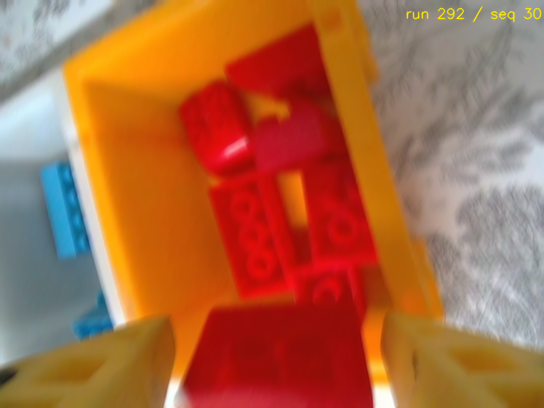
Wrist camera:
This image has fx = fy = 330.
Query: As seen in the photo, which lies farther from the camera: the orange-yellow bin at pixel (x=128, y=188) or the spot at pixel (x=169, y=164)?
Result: spot at pixel (x=169, y=164)
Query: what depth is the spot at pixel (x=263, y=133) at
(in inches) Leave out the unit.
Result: 5.7
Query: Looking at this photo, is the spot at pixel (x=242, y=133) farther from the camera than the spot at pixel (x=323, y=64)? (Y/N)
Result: Y
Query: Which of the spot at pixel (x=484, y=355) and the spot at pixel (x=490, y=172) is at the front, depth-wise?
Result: spot at pixel (x=484, y=355)
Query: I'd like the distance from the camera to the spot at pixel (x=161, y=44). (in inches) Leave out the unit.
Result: 5.3
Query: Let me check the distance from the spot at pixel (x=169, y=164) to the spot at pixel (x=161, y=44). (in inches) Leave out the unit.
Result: 2.3
